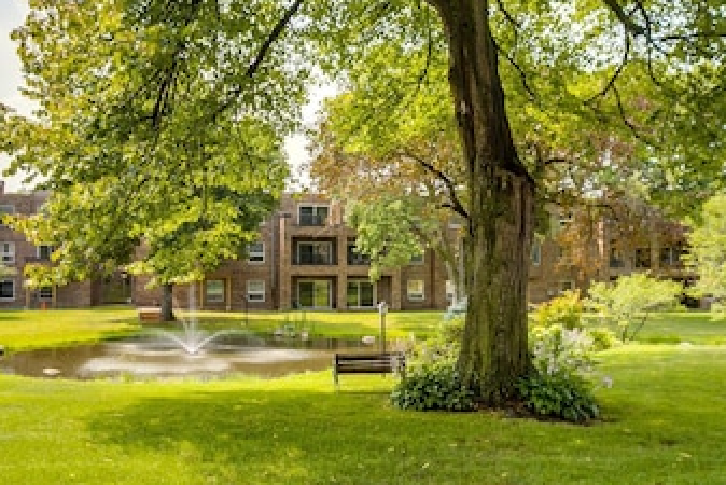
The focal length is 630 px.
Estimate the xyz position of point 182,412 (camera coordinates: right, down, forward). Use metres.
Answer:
(-2.70, 2.53, 8.95)

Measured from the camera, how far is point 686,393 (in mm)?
11340

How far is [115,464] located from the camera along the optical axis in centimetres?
615

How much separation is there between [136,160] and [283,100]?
451cm

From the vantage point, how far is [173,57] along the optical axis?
27.6 ft

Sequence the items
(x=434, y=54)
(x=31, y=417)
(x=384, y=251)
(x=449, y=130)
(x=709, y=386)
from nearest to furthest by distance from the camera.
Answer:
(x=31, y=417)
(x=709, y=386)
(x=434, y=54)
(x=449, y=130)
(x=384, y=251)

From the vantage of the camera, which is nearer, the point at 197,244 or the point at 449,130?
the point at 197,244

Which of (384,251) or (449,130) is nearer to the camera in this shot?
(449,130)

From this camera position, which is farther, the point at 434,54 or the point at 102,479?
the point at 434,54

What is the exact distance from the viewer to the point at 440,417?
8.73 m

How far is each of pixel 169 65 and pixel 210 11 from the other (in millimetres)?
937

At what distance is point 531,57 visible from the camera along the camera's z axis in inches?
589

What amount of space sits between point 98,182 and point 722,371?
1261 centimetres

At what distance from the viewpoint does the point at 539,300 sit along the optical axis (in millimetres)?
47024

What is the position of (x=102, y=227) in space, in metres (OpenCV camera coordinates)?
(-4.19, -0.24, 9.66)

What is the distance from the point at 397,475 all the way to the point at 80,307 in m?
42.5

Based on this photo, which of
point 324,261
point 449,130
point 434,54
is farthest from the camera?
point 324,261

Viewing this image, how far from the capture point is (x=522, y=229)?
9.61 meters

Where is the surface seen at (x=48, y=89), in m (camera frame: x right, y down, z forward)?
(-5.16, -2.50, 9.90)

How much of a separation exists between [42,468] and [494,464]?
182 inches

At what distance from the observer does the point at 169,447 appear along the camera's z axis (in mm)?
6922

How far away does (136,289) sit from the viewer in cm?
4411

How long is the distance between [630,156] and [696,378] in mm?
13455
